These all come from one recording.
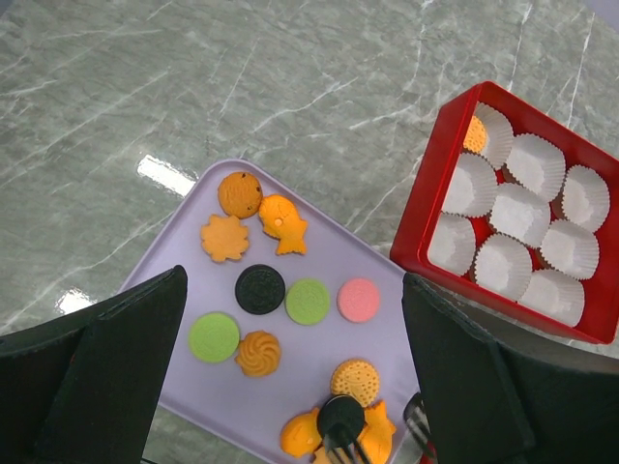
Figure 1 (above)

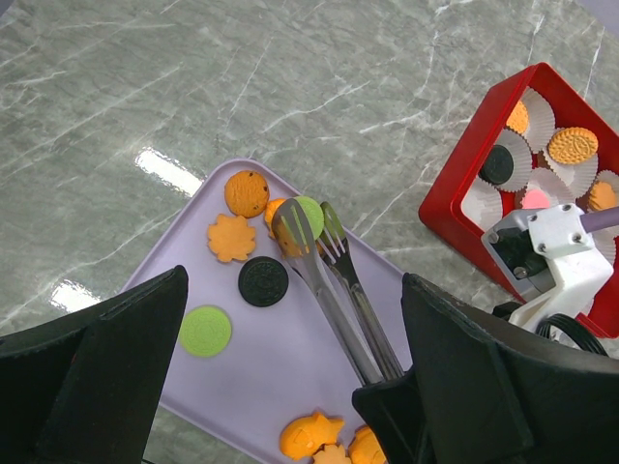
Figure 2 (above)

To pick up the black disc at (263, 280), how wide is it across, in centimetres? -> 4.6 centimetres.
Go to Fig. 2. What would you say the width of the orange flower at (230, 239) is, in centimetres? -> 4.1 centimetres.
